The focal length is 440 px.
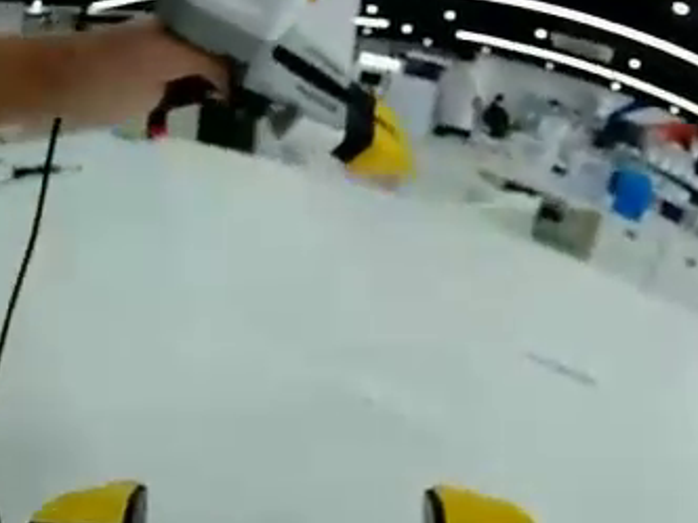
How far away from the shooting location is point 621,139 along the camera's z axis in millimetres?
4769

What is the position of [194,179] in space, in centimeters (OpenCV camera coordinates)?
(-39.3, -21.5, 108.8)

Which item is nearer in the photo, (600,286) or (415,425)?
(415,425)

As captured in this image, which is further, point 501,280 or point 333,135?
point 501,280

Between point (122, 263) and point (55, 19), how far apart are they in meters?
5.591

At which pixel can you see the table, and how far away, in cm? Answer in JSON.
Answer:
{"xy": [299, 368], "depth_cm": 46.9}

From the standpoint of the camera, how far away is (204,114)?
8.644ft

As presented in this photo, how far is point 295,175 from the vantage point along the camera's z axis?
1.307 m

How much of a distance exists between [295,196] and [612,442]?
0.876m

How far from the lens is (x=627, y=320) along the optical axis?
2.564 ft

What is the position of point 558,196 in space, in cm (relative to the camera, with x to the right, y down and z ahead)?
(119.6, -37.0, 232.1)

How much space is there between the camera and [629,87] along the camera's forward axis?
4554mm

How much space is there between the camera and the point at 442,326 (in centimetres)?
61.9

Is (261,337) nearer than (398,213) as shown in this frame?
Yes

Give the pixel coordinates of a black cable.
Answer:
(1, 341)

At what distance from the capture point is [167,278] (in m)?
0.589

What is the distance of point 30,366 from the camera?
360 millimetres

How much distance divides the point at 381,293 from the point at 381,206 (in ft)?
1.632

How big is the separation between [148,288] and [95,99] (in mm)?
404
